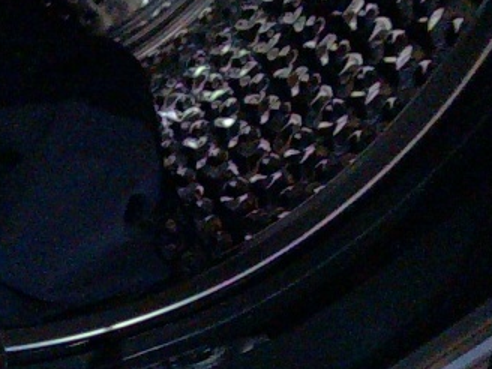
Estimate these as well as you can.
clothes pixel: x=45, y=216
